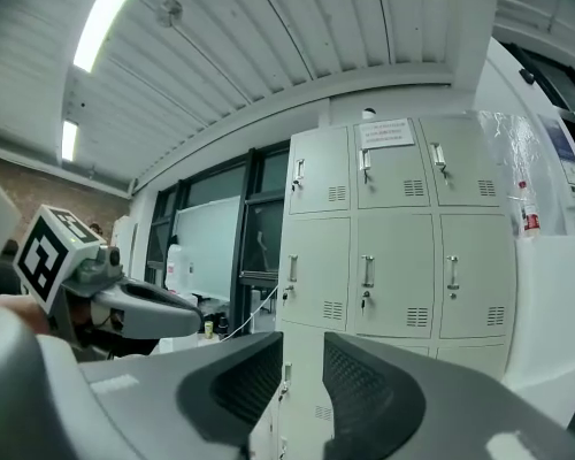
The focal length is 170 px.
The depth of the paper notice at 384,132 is 624 mm.
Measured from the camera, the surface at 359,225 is 593 mm away.
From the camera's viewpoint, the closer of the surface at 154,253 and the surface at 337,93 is the surface at 337,93.
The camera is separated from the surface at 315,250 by 653 mm.
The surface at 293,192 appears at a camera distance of 769 mm.
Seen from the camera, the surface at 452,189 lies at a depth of 454 mm.
